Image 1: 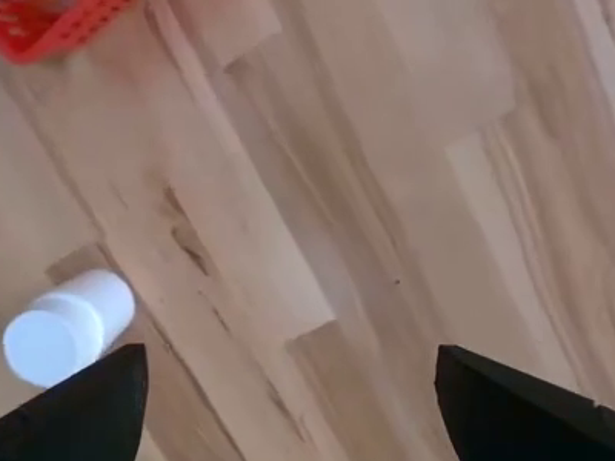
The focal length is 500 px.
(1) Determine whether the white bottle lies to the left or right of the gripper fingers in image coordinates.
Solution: left
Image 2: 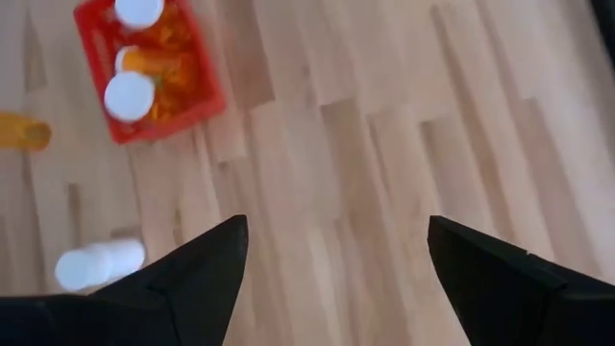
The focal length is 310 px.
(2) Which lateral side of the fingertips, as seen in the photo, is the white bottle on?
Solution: left
